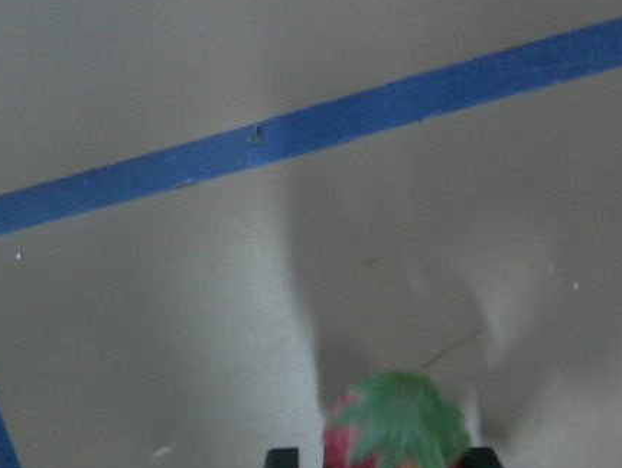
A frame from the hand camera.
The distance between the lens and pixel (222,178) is 16 centimeters.
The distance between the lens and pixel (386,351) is 16 centimeters.
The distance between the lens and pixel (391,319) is 16 centimeters.
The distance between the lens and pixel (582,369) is 16 centimeters.
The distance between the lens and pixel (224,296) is 17 centimeters.
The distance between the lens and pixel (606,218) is 15 centimeters.
